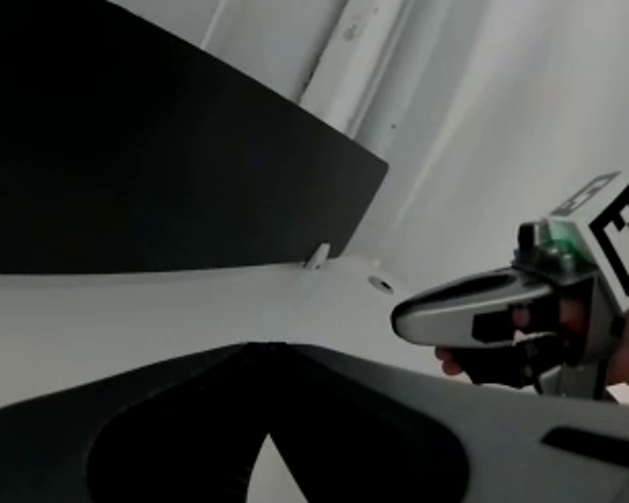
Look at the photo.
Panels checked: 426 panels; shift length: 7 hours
Prompt: Which is further into the scene, point (333, 124) or point (535, 297)?
Response: Point (333, 124)

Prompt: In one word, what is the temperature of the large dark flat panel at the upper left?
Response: Unknown

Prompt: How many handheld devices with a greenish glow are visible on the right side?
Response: There is one handheld device with a greenish glow.

Prompt: I'm wondering how far the spot at (34, 128) is from point (145, 192). (in centimetres)
Response: 11.9cm

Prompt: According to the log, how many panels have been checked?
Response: 426 panels

Prompt: Answer this for the image: point (102, 334) closer to the camera than point (52, 213)?
Response: No

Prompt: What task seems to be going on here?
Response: Unclear; perhaps handling a dark panel

Prompt: Please tell me the depth of the spot at (34, 128) as seen from the camera. (in centimetres)
Response: 15.8cm

